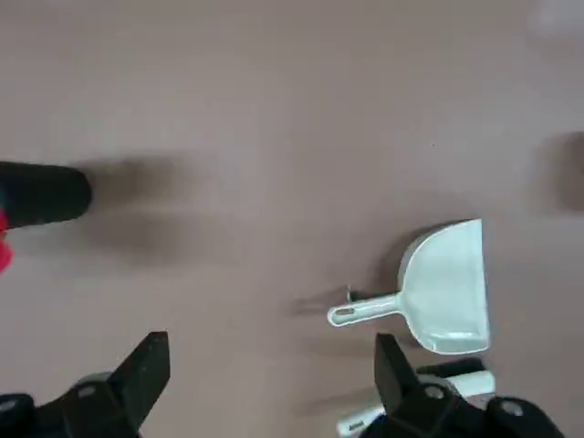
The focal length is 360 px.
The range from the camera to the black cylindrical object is 18 in.
